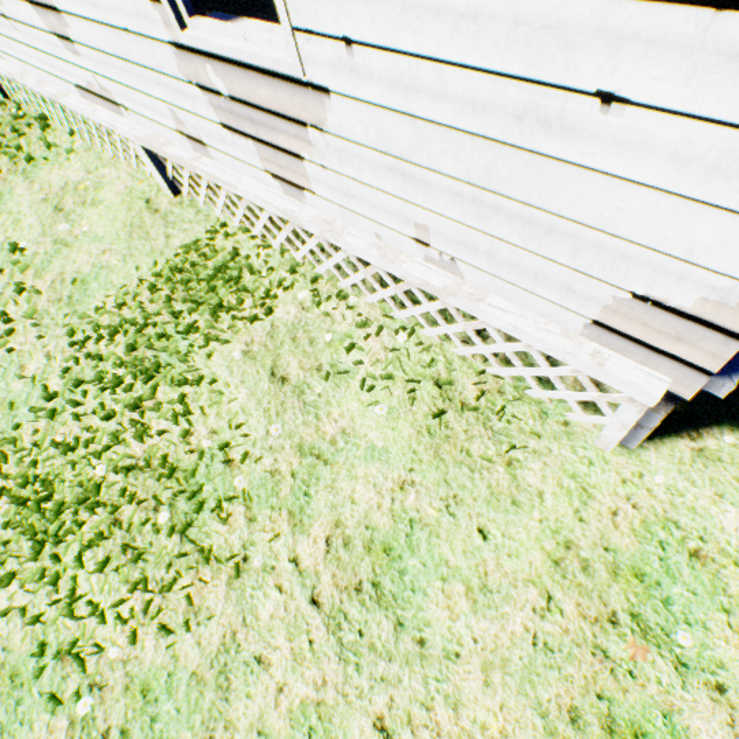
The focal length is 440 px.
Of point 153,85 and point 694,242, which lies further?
point 153,85

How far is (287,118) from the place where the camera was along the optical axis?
94.6 inches

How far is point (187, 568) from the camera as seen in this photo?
280cm

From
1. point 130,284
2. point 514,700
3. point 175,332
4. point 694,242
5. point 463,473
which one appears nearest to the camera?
point 694,242

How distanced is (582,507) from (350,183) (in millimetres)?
2331

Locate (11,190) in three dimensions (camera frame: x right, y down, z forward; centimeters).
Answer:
(-461, -230, 560)

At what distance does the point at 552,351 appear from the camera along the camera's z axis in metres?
2.18

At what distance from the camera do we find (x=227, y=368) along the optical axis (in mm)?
3557

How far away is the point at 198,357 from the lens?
143 inches

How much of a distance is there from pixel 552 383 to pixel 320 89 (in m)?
2.29

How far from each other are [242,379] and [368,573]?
1744mm

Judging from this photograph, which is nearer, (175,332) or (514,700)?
(514,700)

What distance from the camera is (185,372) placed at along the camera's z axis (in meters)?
3.56

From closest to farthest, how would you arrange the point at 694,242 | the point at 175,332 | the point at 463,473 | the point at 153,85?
the point at 694,242 < the point at 463,473 < the point at 153,85 < the point at 175,332

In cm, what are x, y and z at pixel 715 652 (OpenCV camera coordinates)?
(168, 137, 213)

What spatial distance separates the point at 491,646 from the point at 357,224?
2552 millimetres

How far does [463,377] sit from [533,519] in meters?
1.06

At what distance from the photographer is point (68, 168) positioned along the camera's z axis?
18.7ft

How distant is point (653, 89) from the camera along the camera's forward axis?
1.21m

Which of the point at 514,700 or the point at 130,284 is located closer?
the point at 514,700

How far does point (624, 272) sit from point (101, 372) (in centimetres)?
381

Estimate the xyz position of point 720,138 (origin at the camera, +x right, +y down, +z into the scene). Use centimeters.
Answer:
(94, -62, 119)

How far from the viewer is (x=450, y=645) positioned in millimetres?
2427
